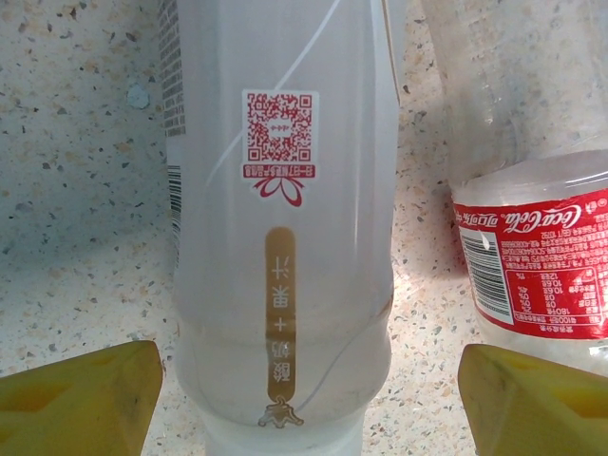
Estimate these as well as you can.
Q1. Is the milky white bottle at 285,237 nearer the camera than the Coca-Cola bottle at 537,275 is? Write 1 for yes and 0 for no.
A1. 1

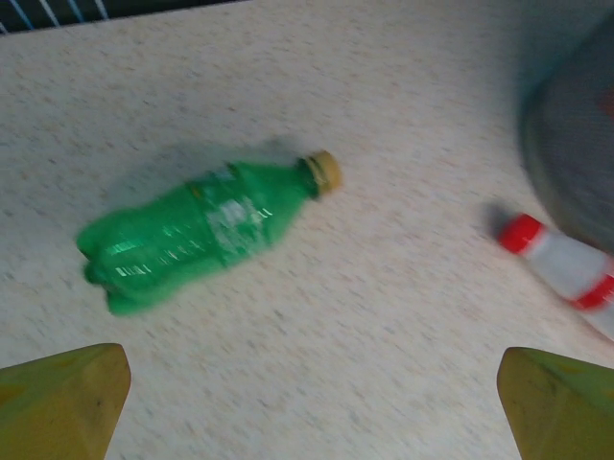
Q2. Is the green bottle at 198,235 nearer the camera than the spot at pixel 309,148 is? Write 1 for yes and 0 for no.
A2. 1

